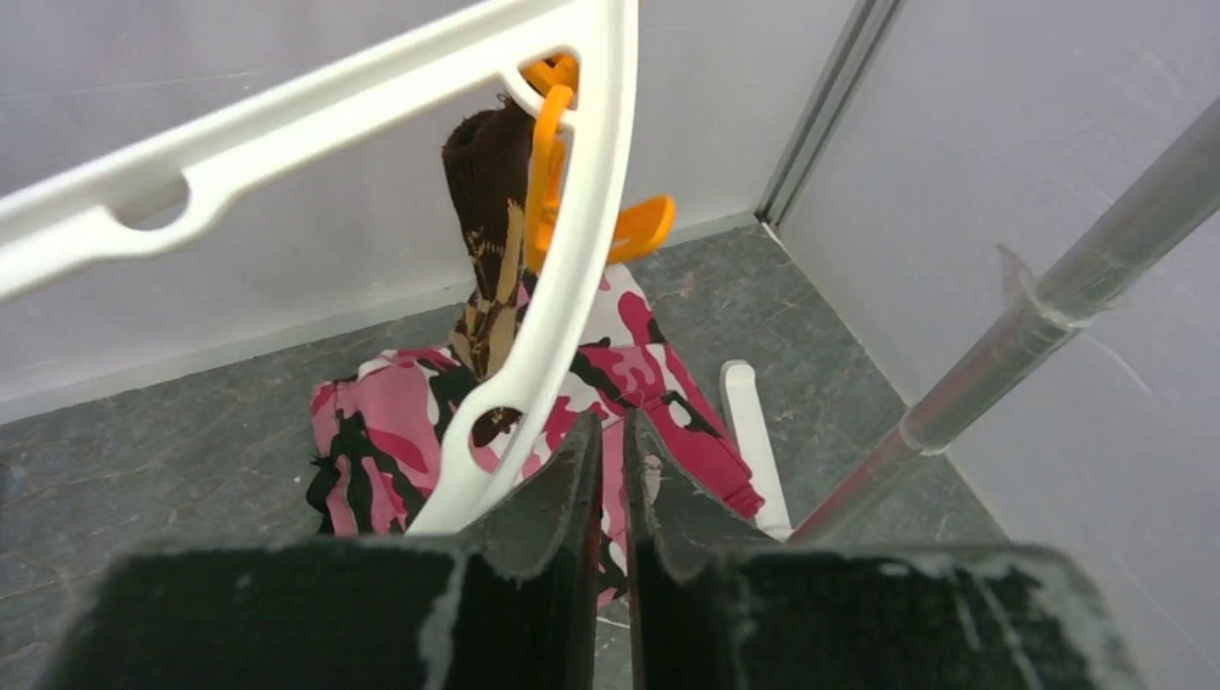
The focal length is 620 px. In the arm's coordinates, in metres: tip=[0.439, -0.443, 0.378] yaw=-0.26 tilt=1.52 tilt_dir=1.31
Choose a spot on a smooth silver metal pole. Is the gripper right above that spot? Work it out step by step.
Smooth silver metal pole: pixel (1167, 204)
Spot straight below the gripper: (524, 672)
Offset right in the image ≈ 0.148 m
Offset up in the image ≈ 0.059 m
Image right, in the arm's axes = (cos(yaw), sin(yaw)) = (cos(-0.26), sin(-0.26)) = (0.966, -0.257)
Image up, in the arm's axes = (-sin(yaw), cos(yaw)) = (0.257, 0.966)
Move = offset right × image right + offset up × image up = 0.148 × (0.966, -0.257) + 0.059 × (0.257, 0.966) = (0.158, 0.019) m
Goal = tip + move = (0.439, -0.443) + (0.158, 0.019) = (0.597, -0.424) m
Length of the move = √(0.158² + 0.019²) = 0.159 m
Lined up (within 0.02 m)? 0.159 ≥ 0.02, so no
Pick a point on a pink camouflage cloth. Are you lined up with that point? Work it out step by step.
Pink camouflage cloth: pixel (383, 410)
Spot straight below the gripper: (524, 672)
Offset right in the image ≈ -0.122 m
Offset up in the image ≈ 0.160 m
Image right, in the arm's axes = (cos(yaw), sin(yaw)) = (cos(-0.26), sin(-0.26)) = (0.966, -0.257)
Image up, in the arm's axes = (-sin(yaw), cos(yaw)) = (0.257, 0.966)
Move = offset right × image right + offset up × image up = -0.122 × (0.966, -0.257) + 0.160 × (0.257, 0.966) = (-0.077, 0.186) m
Goal = tip + move = (0.439, -0.443) + (-0.077, 0.186) = (0.362, -0.257) m
Length of the move = √((-0.077)² + 0.186²) = 0.201 m
Lined up (within 0.02 m)? 0.201 ≥ 0.02, so no
